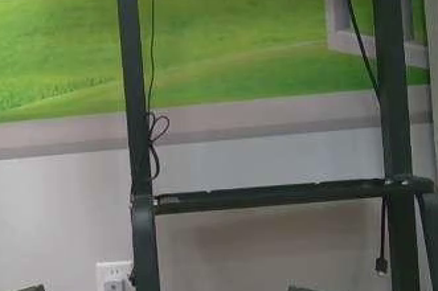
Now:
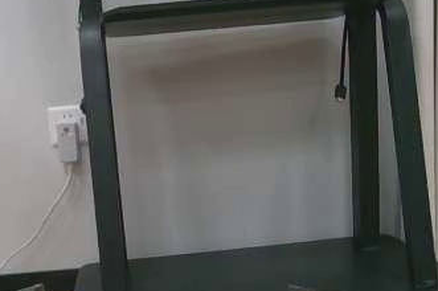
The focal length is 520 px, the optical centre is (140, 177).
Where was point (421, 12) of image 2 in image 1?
out of view
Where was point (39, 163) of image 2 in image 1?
out of view
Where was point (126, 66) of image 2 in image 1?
[172, 227]
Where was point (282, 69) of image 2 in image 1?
[322, 231]
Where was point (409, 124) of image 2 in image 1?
out of view
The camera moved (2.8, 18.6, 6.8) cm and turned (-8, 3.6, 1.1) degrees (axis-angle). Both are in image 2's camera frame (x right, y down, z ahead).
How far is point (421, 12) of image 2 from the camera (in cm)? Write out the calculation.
In image 1: out of view, so can't triangulate
Depth ≈ 97.2 cm
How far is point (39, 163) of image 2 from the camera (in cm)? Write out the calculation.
In image 1: out of view, so can't triangulate
Depth ≈ 116.8 cm
